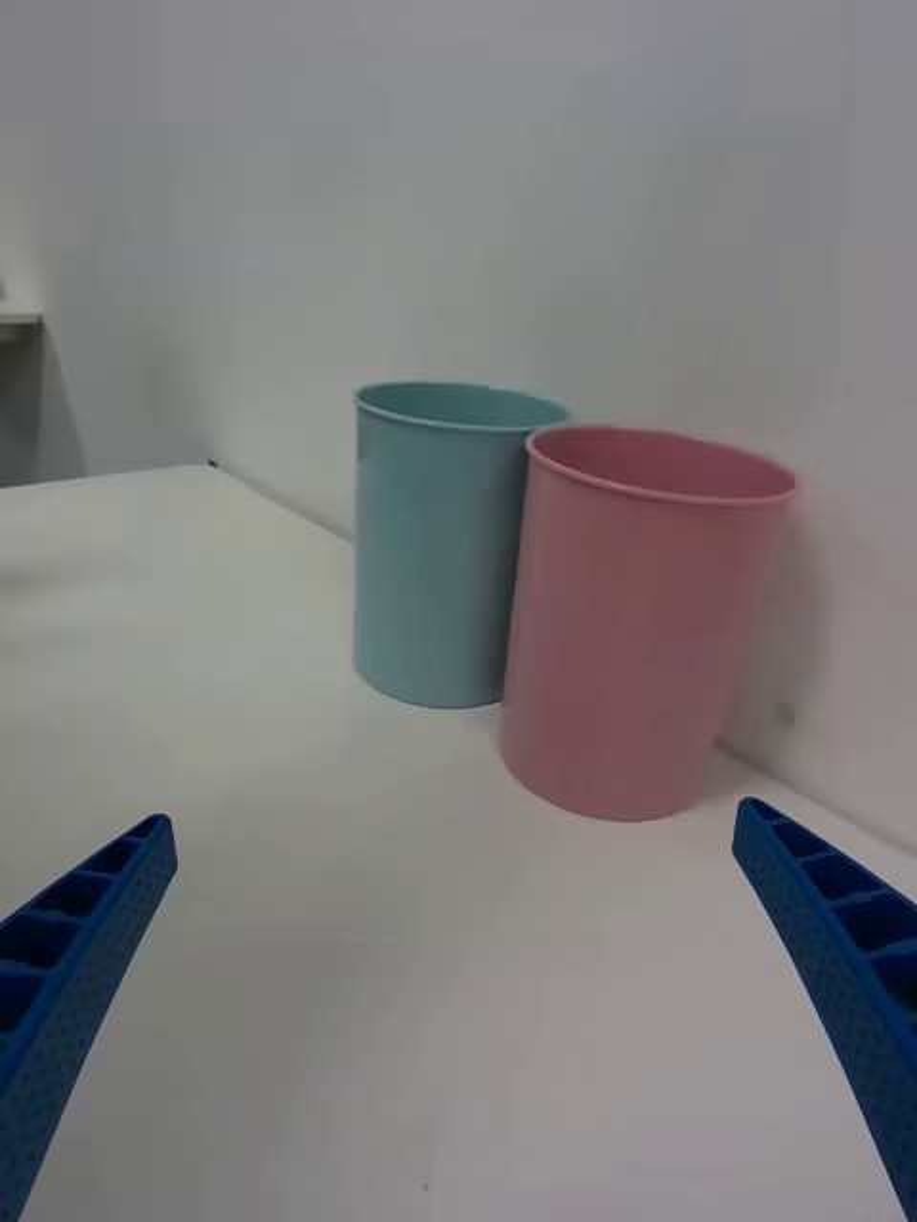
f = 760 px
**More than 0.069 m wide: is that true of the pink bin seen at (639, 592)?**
Yes

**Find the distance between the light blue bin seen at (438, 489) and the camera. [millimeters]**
506 mm

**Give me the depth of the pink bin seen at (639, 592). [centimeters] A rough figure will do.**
41 cm

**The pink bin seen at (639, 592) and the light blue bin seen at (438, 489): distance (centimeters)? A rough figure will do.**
16 cm

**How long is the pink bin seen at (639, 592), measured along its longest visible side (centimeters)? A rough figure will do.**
26 cm

